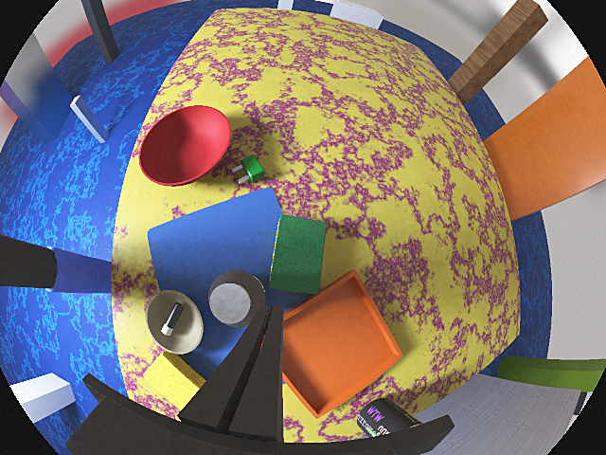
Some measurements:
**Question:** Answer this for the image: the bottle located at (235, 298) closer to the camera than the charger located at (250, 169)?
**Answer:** yep

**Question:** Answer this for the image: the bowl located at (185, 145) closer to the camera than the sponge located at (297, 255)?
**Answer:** nope

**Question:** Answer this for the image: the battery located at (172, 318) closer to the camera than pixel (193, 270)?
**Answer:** yep

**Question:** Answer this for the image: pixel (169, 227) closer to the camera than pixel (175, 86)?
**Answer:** yep

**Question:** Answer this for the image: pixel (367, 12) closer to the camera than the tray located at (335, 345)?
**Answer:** nope

